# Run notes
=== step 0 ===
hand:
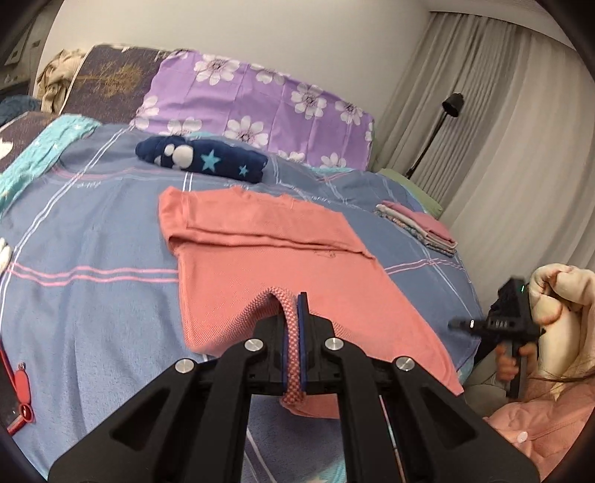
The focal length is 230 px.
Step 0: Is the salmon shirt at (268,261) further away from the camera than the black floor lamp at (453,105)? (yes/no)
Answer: No.
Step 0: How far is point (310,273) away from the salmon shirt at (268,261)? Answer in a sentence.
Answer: The segment joining point (310,273) and the salmon shirt at (268,261) has a length of 2.6 inches.
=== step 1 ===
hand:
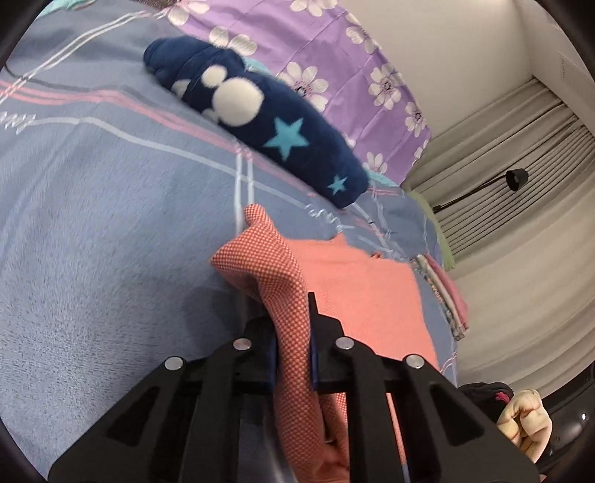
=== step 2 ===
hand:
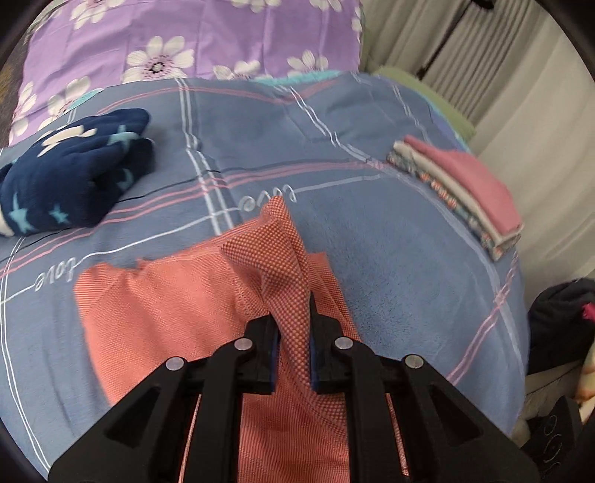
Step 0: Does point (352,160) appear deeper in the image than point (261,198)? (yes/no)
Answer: Yes.
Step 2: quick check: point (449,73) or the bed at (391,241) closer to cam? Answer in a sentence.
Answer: The nearer to the camera, of point (449,73) and the bed at (391,241), is the bed at (391,241).
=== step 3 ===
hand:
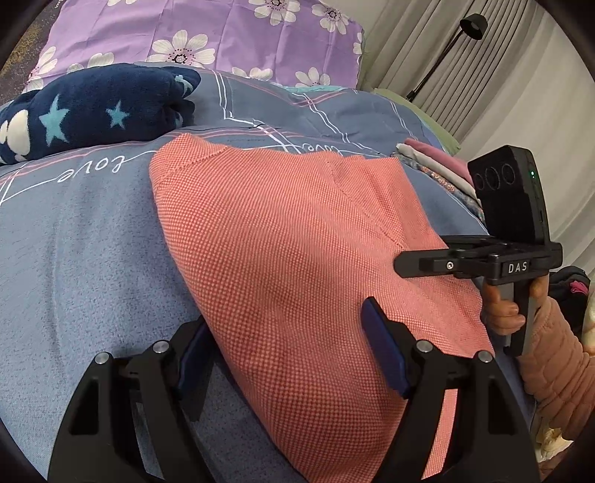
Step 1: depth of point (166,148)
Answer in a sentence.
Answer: By my estimate, point (166,148) is 5.8 inches from the camera.
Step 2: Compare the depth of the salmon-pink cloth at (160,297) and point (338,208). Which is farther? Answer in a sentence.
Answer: Comparing how far the salmon-pink cloth at (160,297) and point (338,208) are from the camera, the farther is point (338,208).
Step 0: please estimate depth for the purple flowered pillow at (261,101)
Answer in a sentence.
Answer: The camera sees the purple flowered pillow at (261,101) at a depth of 42.3 inches.
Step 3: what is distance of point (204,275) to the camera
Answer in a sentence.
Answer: From where the picture was taken, point (204,275) is about 3.5 inches away.
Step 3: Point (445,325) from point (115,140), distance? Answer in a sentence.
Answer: Point (115,140) lies at a distance from point (445,325) of about 12.1 inches.
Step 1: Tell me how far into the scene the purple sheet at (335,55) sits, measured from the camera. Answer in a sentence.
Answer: Along the camera's viewing axis, the purple sheet at (335,55) is 27.2 inches out.
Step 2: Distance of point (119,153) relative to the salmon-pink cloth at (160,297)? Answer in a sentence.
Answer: The direct distance between the salmon-pink cloth at (160,297) and point (119,153) works out to 7.5 inches.
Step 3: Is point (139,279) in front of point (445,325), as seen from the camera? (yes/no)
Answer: Yes.
